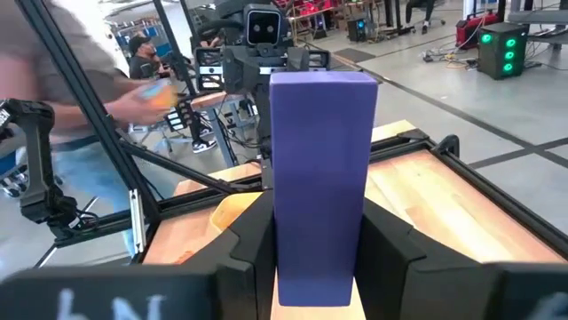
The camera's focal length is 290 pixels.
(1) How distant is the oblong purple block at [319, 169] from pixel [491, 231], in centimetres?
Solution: approx 52.0 centimetres
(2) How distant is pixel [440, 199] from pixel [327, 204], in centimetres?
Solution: approx 56.0 centimetres
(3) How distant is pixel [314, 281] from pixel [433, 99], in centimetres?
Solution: approx 333.9 centimetres
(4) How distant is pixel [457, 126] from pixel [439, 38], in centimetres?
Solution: approx 318.3 centimetres
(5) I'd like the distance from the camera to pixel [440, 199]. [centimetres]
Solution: Estimated at 55.2 centimetres.
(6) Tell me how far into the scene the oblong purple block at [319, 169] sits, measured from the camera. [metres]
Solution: Roughly 0.074 metres.
